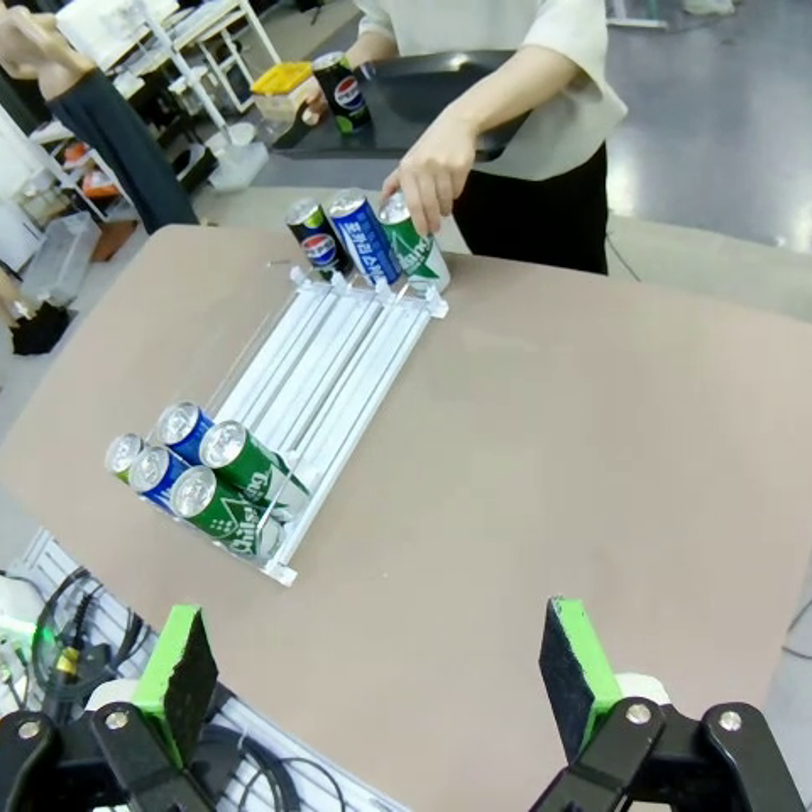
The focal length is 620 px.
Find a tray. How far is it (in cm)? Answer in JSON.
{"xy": [406, 92], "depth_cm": 75.7}
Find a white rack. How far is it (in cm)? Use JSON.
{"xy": [308, 384], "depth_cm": 75.6}
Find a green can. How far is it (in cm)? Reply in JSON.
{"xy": [232, 452], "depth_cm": 55.2}
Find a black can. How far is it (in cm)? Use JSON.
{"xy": [334, 75], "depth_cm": 75.4}
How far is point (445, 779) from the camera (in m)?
0.468
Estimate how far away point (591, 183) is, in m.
0.913
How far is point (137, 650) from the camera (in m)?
0.813
